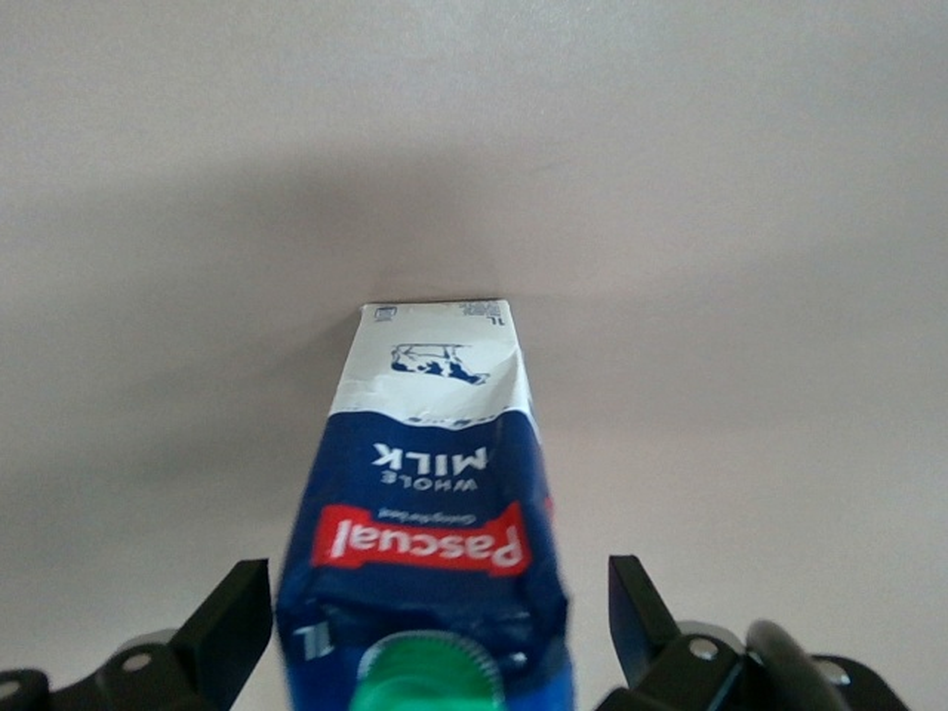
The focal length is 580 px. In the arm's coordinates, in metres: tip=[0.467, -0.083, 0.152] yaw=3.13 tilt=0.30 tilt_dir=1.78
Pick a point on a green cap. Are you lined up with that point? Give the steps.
Green cap: pixel (419, 670)
Going straight down, the gripper lands at: (432, 355)
Error right in the image ≈ -0.005 m
Error up in the image ≈ 0.011 m (measured parallel to the ground, though from here the point appears below the landing spot)
Image right, in the arm's axes = (cos(yaw), sin(yaw)) = (cos(3.13), sin(3.13)) = (-1.000, 0.012)
Image up, in the arm's axes = (-sin(yaw), cos(yaw)) = (-0.012, -1.000)
Move = error right × image right + error up × image up = -0.005 × (-1.000, 0.012) + 0.011 × (-0.012, -1.000) = (0.005, -0.011) m
New position = tip + move = (0.467, -0.083) + (0.005, -0.011) = (0.472, -0.094) m
Distance to move = √(0.005² + (-0.011)²) = 0.012 m
Lined up (within 0.02 m)? 0.012 < 0.02, so yes
